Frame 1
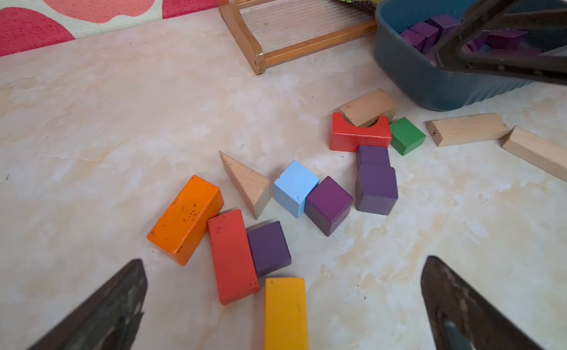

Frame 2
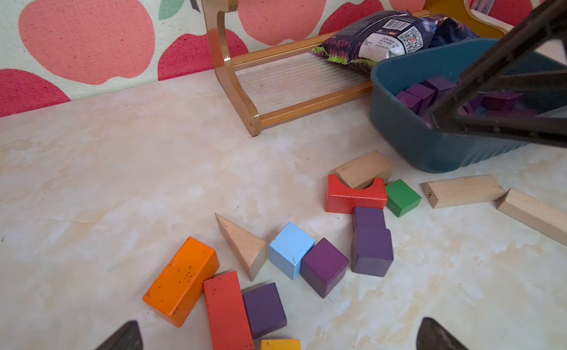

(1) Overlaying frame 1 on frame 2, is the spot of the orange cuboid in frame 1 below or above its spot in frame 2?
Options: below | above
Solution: above
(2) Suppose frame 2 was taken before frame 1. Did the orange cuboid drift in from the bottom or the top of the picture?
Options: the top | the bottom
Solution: the bottom
